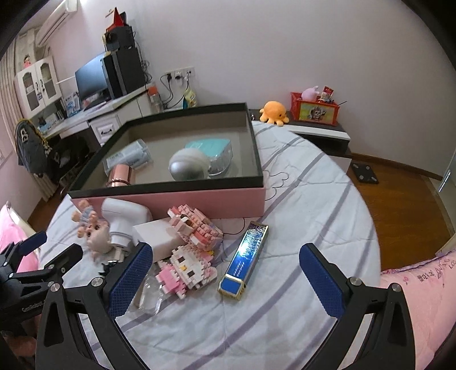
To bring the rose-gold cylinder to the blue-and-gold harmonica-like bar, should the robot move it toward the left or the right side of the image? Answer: right
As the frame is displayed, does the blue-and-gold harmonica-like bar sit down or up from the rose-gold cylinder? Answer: down
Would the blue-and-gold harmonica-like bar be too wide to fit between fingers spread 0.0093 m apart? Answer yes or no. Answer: yes
